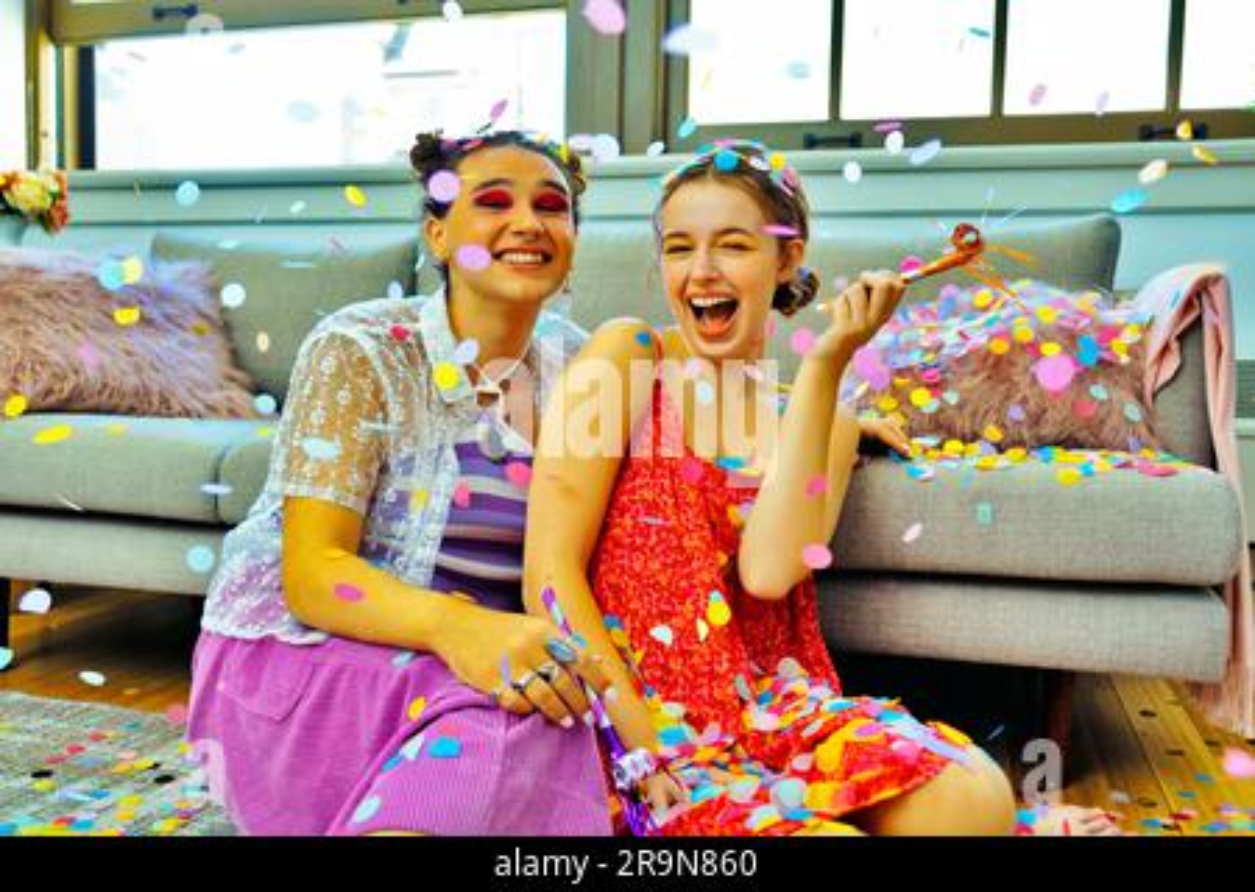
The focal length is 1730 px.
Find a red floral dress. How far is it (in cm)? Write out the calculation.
Pixel: (737, 662)
Edge pixels: (620, 472), (838, 829)
Size in pixels = sqrt((838 - 620)^2 + (829 - 472)^2) = 418 px
True size ≈ 44.6 cm
Distance from the camera = focal length * true size / size in pixels = 1730 * 44.6 / 418 = 184.6 cm
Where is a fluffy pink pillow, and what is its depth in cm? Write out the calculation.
Pixel: (1010, 369)
Edge pixels: (852, 363), (1142, 377)
Size in pixels = sqrt((1142 - 852)^2 + (377 - 363)^2) = 290 px
True size ≈ 43.5 cm
Distance from the camera = focal length * true size / size in pixels = 1730 * 43.5 / 290 = 259.5 cm
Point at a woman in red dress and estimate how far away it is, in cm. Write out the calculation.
Pixel: (732, 539)
Edge pixels: (665, 182), (787, 834)
Size in pixels = sqrt((787 - 665)^2 + (834 - 182)^2) = 663 px
True size ≈ 72.5 cm
Distance from the camera = focal length * true size / size in pixels = 1730 * 72.5 / 663 = 189.2 cm
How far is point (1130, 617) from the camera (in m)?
2.341
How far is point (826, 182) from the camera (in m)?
3.705
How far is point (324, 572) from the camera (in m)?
1.833
